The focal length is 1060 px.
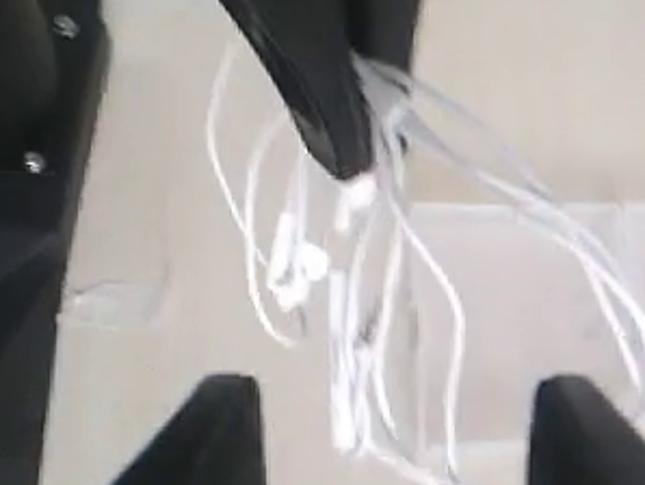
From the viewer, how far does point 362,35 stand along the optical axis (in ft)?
0.69

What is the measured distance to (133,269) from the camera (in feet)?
1.54

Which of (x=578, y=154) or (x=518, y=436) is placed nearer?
(x=518, y=436)

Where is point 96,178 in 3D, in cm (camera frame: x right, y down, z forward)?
(-10.2, -2.9, 49.1)

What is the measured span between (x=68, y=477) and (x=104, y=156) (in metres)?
0.14

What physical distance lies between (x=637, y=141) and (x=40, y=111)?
0.27m

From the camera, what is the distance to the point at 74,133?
470mm

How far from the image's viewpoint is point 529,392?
1.432ft

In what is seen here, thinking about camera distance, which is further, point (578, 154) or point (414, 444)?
point (578, 154)

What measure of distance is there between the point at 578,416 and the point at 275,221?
377 mm

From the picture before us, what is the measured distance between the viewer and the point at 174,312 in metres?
0.46

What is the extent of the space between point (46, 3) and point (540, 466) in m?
0.43

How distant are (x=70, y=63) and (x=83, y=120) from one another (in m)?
0.03

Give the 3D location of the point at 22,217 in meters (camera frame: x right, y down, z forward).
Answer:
(-0.124, -0.011, 0.456)

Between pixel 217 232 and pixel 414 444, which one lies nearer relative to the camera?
pixel 414 444

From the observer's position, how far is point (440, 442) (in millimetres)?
430

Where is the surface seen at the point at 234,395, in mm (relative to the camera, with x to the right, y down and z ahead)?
(-9, 15, 111)

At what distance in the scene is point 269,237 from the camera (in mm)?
475

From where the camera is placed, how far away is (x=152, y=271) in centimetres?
47.0

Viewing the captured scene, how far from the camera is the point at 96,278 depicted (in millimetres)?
470

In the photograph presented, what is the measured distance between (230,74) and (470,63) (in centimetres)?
11.7
